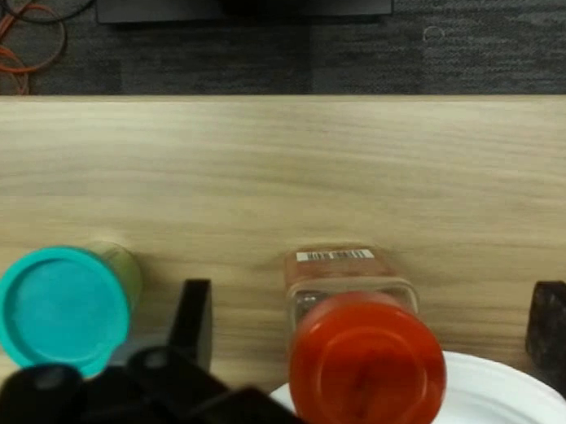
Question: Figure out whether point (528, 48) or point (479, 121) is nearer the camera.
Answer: Point (479, 121)

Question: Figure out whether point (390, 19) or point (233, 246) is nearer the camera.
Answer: Point (233, 246)

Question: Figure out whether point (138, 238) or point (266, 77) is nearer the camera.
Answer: Point (138, 238)

